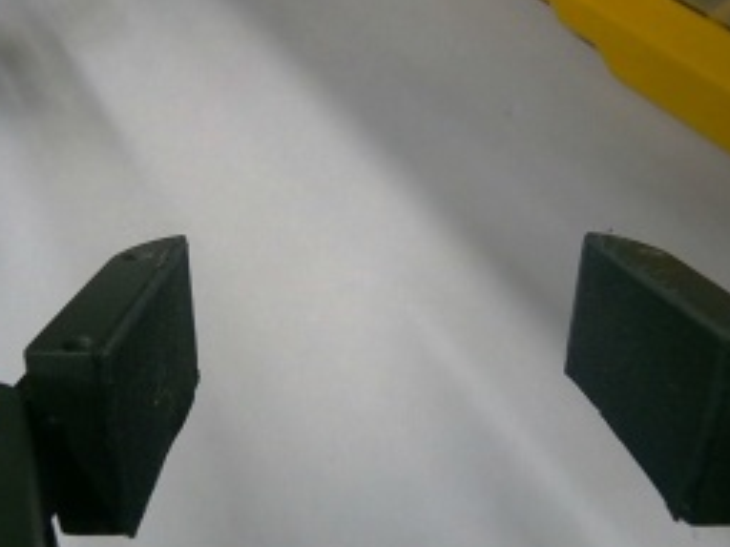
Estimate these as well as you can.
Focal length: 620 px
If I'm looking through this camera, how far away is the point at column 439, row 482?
About 6.4 inches.
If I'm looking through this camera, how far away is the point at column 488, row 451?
About 6.5 inches.
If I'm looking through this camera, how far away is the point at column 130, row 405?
About 2.9 inches.
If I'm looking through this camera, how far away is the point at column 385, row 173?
About 8.4 inches.
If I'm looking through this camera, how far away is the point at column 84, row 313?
About 3.0 inches.
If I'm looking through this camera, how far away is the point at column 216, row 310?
About 8.0 inches.
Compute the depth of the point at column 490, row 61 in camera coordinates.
About 8.8 inches.
